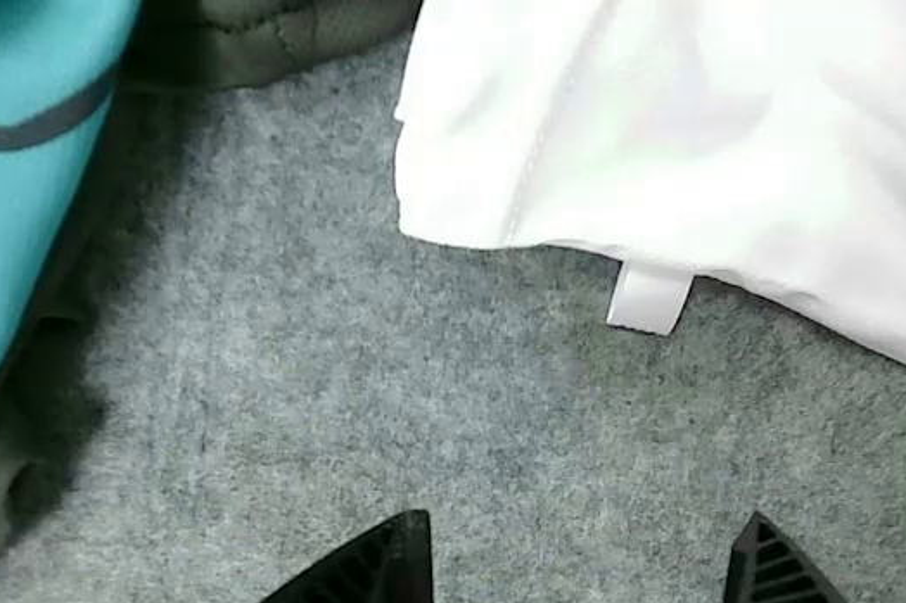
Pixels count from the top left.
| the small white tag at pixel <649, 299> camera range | 0.17 meters |
